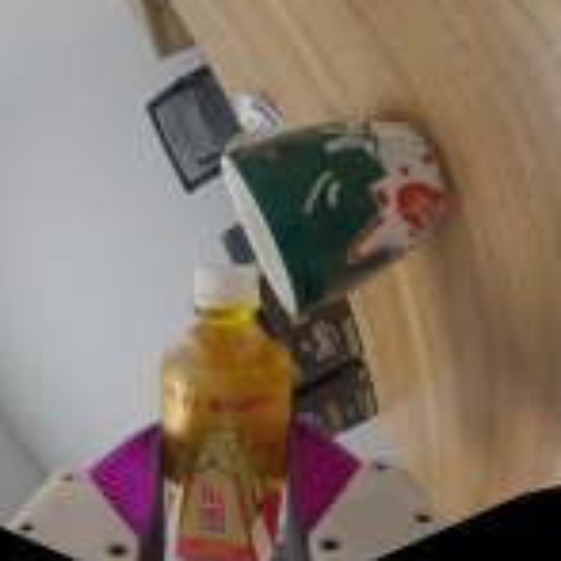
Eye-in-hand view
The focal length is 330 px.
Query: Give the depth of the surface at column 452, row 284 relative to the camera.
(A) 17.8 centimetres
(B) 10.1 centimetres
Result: A
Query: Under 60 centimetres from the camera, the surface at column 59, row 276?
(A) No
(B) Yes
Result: A
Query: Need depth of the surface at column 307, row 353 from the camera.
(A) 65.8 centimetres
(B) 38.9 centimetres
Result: B
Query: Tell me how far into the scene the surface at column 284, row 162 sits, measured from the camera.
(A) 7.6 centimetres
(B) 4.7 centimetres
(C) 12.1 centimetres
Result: C
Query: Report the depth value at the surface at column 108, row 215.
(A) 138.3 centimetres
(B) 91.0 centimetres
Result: A
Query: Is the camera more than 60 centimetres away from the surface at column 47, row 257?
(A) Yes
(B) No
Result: A
